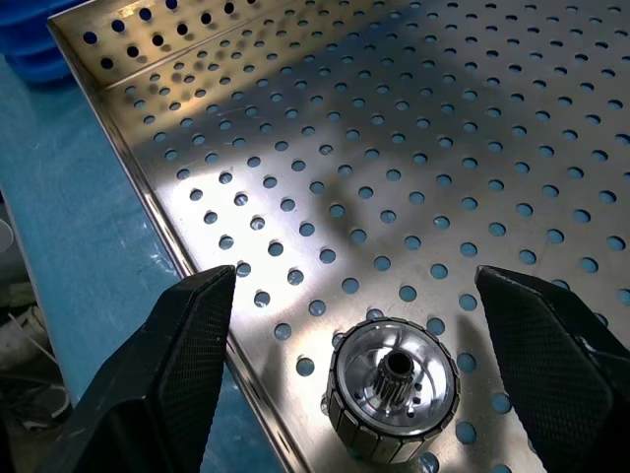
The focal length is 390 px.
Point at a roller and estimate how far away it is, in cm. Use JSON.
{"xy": [394, 390], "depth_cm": 9.5}
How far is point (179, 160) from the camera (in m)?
0.175
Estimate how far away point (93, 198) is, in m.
0.170
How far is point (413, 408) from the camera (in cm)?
9.5
